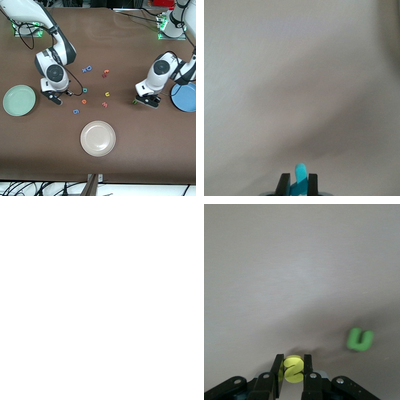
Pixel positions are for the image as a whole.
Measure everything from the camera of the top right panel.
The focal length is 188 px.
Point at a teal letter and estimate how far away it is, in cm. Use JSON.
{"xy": [299, 181], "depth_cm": 15.8}
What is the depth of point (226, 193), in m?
0.214
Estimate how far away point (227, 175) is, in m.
0.210
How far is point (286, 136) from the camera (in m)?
0.214
